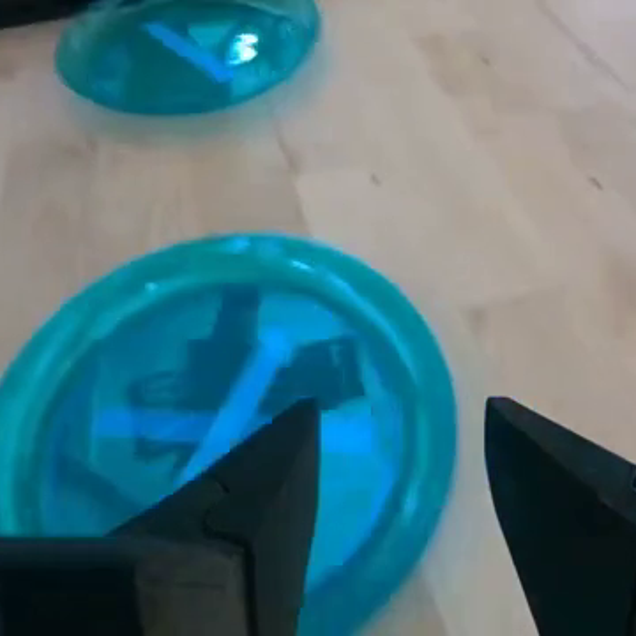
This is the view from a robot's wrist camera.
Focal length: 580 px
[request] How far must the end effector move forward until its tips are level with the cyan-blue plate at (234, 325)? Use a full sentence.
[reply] The forward offset of the cyan-blue plate at (234, 325) from the gripper's fingertips along the gripper's pointing direction is 0.114m.
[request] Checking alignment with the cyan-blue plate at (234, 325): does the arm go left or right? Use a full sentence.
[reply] In this image, the cyan-blue plate at (234, 325) sits on the gripper's left.
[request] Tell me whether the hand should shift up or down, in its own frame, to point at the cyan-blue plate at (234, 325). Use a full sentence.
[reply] To aim directly at the cyan-blue plate at (234, 325), the end effector must shift, in its own frame, down.
